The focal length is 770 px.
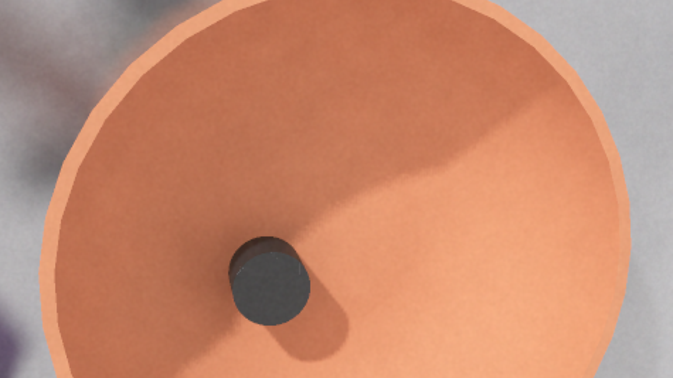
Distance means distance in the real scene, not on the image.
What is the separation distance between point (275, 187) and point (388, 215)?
0.033m

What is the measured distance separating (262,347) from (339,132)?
0.207ft

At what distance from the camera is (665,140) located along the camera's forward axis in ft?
0.749

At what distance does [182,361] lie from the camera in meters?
0.198

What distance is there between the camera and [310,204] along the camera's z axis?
20.6cm

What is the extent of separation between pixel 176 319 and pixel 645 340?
148 mm

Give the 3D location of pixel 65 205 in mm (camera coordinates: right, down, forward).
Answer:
(-54, 3, 155)

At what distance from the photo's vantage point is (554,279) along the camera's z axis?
0.203m

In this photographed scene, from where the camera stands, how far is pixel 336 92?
19.8cm

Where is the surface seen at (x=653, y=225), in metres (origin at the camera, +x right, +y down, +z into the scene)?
(0.098, 0.011, 0.234)

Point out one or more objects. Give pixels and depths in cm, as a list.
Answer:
- bowl (387, 210): 21.1 cm
- cap (268, 281): 19.3 cm

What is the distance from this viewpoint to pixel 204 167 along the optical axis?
0.196 m

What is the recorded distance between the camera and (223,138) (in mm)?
195

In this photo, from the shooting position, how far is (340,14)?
17.5cm
